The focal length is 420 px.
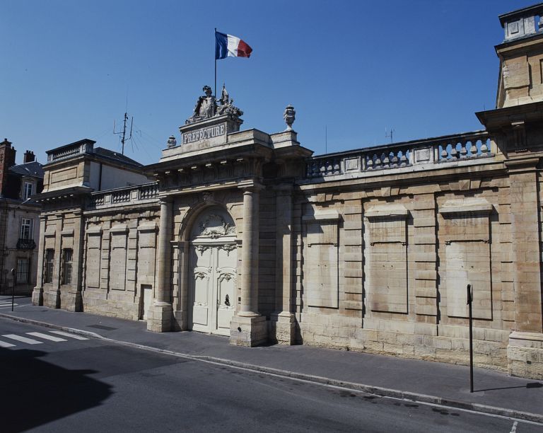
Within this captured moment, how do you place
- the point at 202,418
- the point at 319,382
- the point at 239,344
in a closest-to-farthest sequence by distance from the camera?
the point at 202,418
the point at 319,382
the point at 239,344

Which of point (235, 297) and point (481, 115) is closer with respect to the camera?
point (481, 115)

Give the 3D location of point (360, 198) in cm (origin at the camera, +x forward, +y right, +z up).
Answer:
(1320, 279, 56)

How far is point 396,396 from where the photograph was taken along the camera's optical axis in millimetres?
8711

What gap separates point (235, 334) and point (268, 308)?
140cm

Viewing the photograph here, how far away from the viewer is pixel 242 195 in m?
14.9

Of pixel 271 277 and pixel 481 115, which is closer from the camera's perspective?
pixel 481 115

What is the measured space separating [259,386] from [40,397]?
4408mm

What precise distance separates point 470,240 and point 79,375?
10.5 metres

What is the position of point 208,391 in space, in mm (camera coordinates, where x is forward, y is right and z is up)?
(8867, -1327, -3670)

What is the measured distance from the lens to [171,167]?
53.7 feet

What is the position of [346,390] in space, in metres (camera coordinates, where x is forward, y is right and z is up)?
(9.15, 1.61, -3.77)

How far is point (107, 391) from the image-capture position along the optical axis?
28.9 ft

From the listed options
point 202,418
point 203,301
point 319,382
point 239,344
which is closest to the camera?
point 202,418

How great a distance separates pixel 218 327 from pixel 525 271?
10051mm

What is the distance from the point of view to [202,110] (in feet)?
54.2

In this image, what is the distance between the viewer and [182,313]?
16.5 m

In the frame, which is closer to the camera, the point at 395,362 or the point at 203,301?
the point at 395,362

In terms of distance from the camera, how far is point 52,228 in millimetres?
25297

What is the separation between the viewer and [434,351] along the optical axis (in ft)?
37.5

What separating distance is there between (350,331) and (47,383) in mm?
8171

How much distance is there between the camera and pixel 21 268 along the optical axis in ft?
116

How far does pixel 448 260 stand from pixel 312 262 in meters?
4.21
